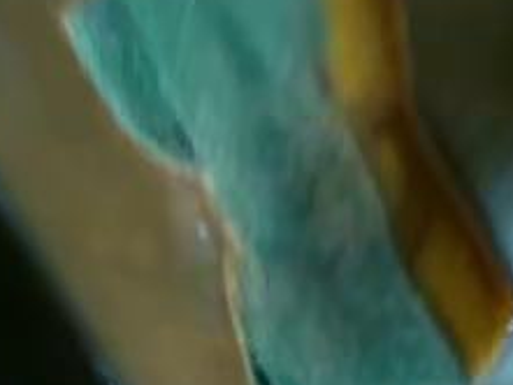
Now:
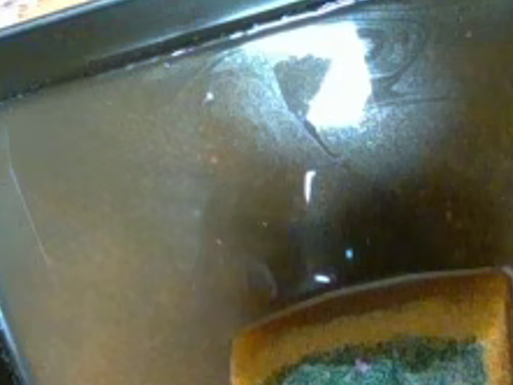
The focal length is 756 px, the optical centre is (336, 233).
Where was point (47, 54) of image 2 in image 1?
out of view
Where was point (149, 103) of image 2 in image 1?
out of view
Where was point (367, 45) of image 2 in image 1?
out of view
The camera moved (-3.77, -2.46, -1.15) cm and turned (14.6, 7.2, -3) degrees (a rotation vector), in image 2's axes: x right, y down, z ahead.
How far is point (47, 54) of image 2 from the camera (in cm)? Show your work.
Match in image 1: out of view, so can't triangulate
Estimated depth ≈ 12.9 cm
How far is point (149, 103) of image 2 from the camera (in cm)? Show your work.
Match in image 1: out of view, so can't triangulate
Estimated depth ≈ 14.8 cm
